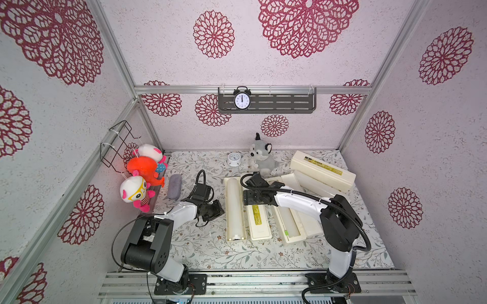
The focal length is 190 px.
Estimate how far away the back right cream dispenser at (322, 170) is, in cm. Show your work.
Edge pixels: (318, 179), (325, 162)
Physical size ≈ 10.5 cm
Apparent size = √((325 − 318)² + (179 − 162)²) = 18 px
Distance = focal length × physical size / apparent size = 190 × 10.5 / 18 = 110.8 cm
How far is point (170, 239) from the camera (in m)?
0.49
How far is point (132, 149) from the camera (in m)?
0.97
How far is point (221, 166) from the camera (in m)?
1.16
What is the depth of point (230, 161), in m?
1.14
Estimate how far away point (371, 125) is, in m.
1.00
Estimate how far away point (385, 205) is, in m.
0.90
